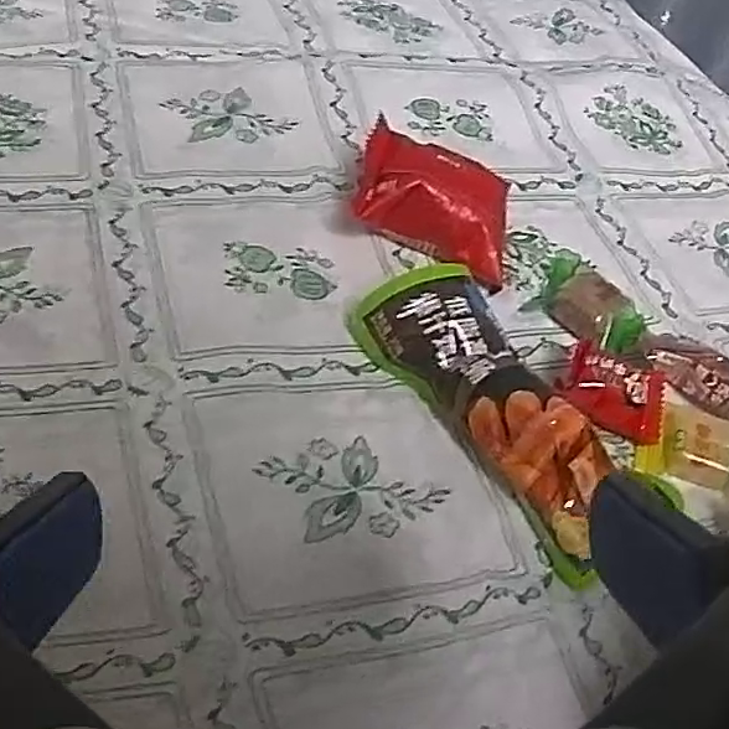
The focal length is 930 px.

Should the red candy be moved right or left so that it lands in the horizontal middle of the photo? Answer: Left
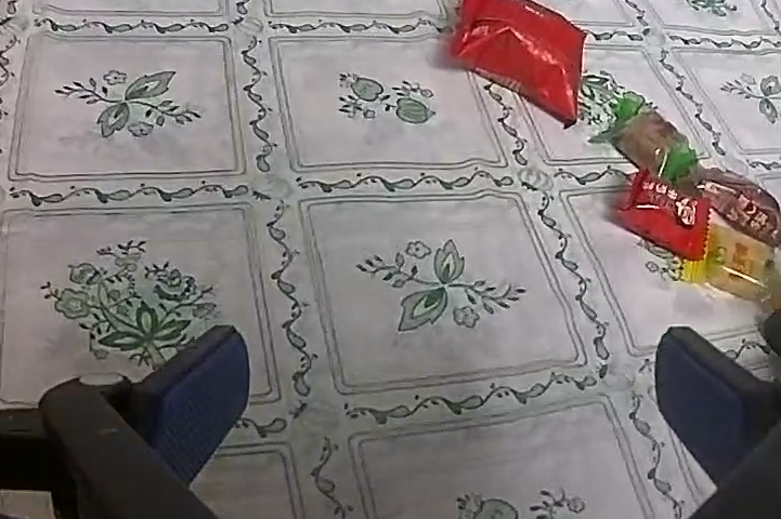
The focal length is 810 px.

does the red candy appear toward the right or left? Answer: Right
